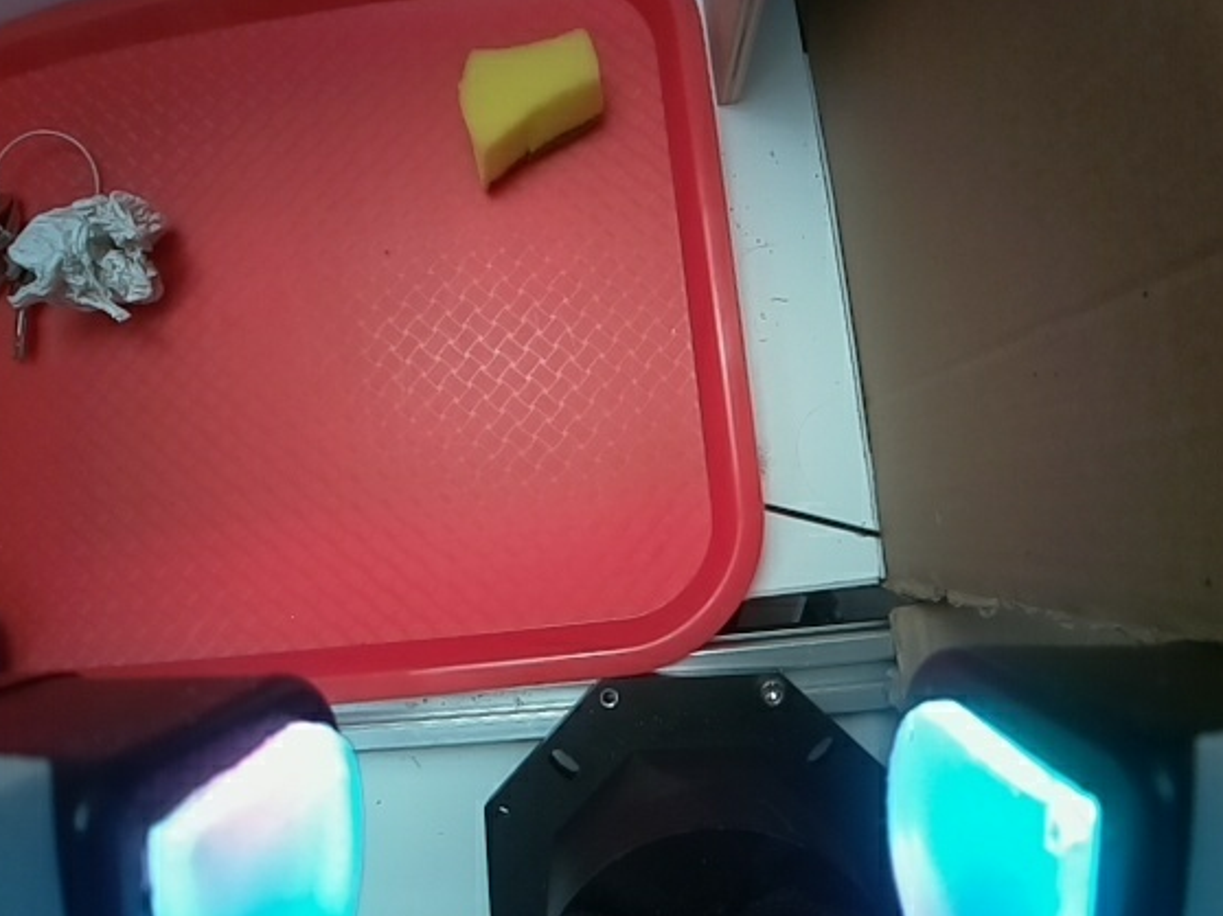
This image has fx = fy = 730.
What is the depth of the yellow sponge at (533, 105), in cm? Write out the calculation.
Actual span: about 5.5 cm
Opposite edges: (464, 123), (602, 89)
Span in the image = sqrt((602 - 464)^2 + (123 - 89)^2) = 142 px
Depth = focal length * actual span / span in the image = 730 * 5.5 / 142 = 28.3 cm
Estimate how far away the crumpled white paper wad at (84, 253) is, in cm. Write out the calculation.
Actual span: about 4.4 cm
Opposite edges: (78, 200), (92, 309)
Span in the image = sqrt((92 - 78)^2 + (309 - 200)^2) = 110 px
Depth = focal length * actual span / span in the image = 730 * 4.4 / 110 = 29.2 cm
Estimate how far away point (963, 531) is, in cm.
22.2
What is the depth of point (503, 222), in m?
0.29
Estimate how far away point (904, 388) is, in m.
0.25
